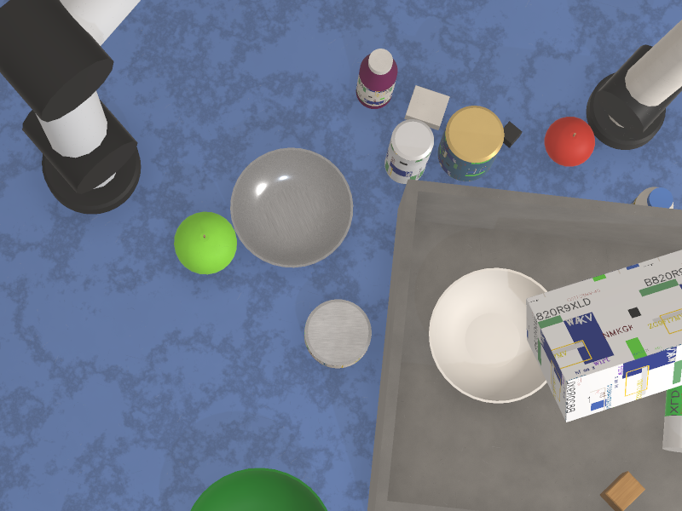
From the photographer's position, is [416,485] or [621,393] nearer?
[621,393]

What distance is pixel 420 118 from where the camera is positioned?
229.3 cm

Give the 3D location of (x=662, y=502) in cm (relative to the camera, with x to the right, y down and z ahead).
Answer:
(40.8, 31.4, 223.0)

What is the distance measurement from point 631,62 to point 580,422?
46.0 centimetres

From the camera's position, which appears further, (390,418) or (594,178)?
(594,178)

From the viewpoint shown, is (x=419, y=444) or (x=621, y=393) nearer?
(x=621, y=393)

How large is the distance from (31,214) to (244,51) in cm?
35.2

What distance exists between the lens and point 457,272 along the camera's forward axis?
2275 millimetres

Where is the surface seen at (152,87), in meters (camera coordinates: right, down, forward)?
(-0.248, -0.221, 2.308)

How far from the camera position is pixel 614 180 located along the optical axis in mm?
2310

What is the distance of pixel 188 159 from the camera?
229.2 cm

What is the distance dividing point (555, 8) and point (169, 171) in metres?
0.56

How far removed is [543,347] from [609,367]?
9.4 cm

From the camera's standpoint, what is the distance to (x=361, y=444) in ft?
7.32

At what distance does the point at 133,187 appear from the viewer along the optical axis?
2261 millimetres

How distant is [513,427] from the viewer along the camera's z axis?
7.349 ft

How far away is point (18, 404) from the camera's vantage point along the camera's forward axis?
87.52 inches
